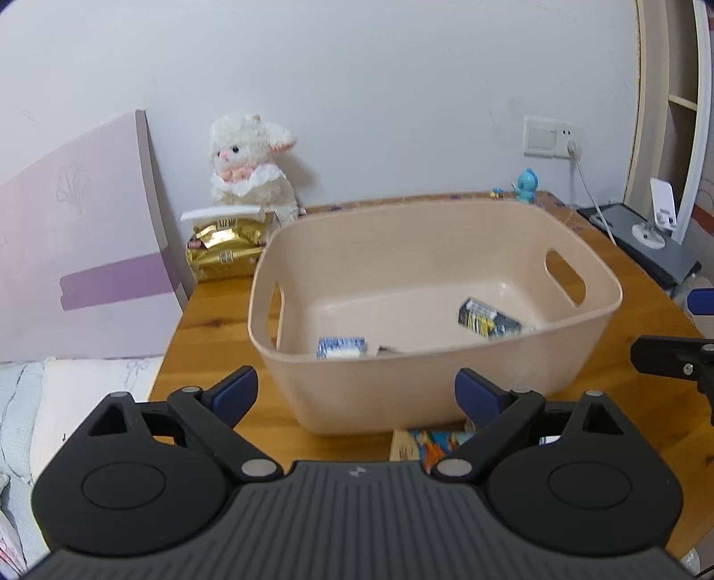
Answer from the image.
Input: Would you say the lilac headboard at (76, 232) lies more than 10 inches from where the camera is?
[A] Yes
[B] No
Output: [A]
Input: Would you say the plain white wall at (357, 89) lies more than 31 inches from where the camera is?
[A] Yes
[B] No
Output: [B]
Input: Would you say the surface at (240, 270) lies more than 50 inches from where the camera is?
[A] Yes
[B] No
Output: [B]
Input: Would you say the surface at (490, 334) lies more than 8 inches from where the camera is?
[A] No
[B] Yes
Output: [B]
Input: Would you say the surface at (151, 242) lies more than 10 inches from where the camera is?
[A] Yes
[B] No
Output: [A]
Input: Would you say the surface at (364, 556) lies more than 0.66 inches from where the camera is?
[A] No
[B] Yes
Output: [B]
